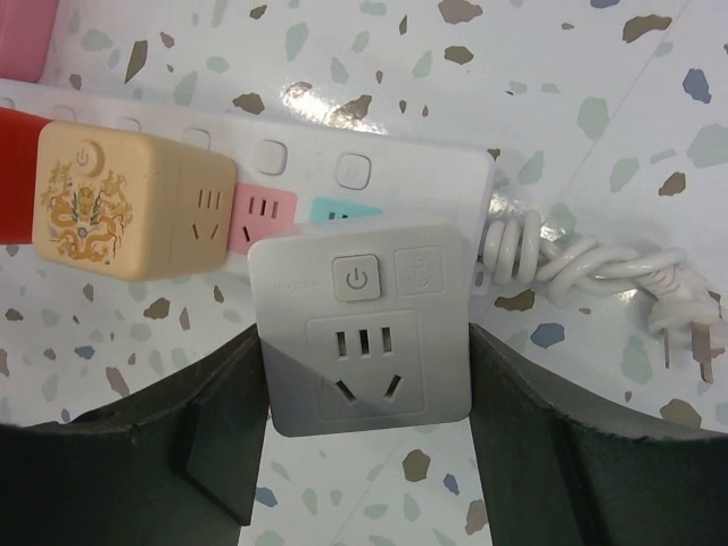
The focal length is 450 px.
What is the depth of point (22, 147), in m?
0.193
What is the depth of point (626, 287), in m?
0.200
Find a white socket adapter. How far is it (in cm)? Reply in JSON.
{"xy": [360, 298], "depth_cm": 12.0}
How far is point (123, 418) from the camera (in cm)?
7.2
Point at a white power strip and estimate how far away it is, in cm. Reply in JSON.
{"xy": [324, 173], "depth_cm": 20.6}
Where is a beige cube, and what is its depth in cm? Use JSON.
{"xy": [134, 205], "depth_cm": 16.3}
